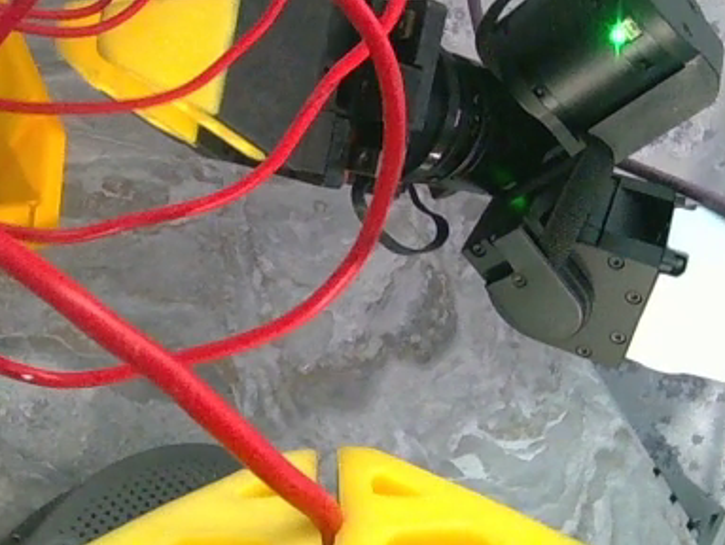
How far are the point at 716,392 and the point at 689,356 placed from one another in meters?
0.521

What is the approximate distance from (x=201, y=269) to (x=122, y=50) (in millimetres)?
319

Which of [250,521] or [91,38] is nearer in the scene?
[250,521]

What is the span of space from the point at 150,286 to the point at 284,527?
1.377 ft

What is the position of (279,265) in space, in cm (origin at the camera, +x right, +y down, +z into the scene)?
(-6.3, -0.5, 55.3)

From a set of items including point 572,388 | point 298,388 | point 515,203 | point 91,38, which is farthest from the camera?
point 572,388

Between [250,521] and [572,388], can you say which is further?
[572,388]

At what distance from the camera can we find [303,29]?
21.2 centimetres

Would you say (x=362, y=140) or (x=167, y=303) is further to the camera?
(x=167, y=303)

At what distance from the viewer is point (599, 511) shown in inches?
26.45

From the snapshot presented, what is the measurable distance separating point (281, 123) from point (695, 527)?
74.8 centimetres

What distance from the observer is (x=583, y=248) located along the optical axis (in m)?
0.302

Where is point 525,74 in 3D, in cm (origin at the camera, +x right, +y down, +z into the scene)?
(6.1, -7.4, 27.8)

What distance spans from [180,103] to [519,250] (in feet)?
0.510

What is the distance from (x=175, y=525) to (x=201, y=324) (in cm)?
42.3

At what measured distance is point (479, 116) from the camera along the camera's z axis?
29.0 centimetres

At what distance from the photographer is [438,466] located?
571mm

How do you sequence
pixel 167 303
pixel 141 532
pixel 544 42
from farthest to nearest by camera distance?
1. pixel 167 303
2. pixel 544 42
3. pixel 141 532

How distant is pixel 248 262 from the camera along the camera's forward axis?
53.7 cm

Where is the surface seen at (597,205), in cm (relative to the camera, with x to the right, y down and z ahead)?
(9.5, -2.8, 30.9)

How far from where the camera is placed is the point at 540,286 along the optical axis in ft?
1.008

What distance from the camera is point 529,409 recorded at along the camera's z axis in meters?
0.671

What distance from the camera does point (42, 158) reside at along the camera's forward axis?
386 mm
